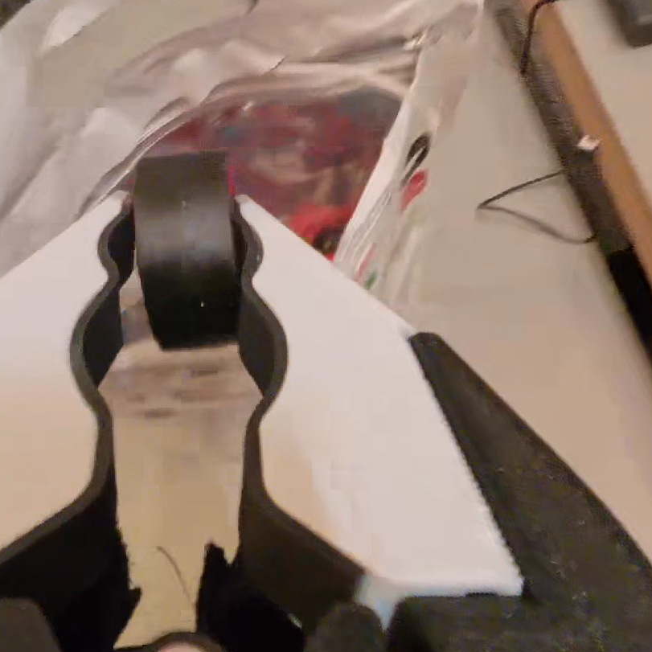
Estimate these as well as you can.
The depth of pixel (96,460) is 7.2 centimeters.
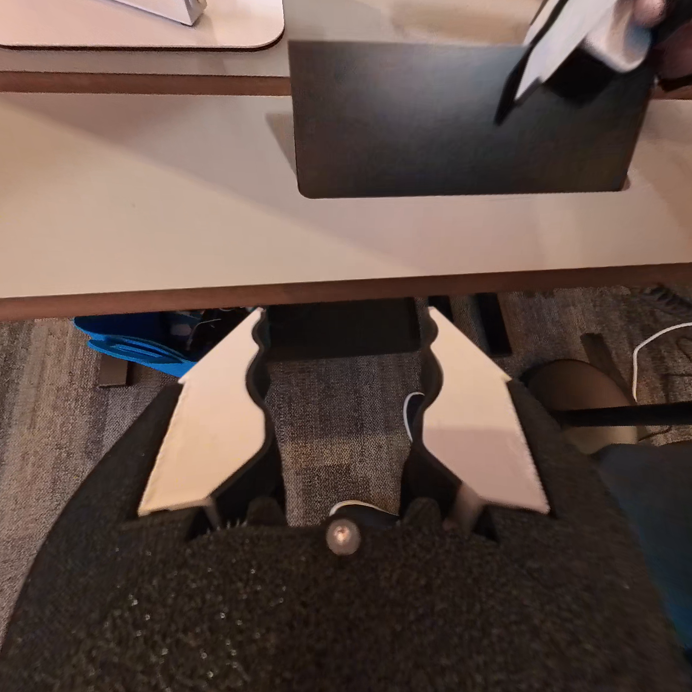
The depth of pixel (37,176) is 19.8 centimeters.
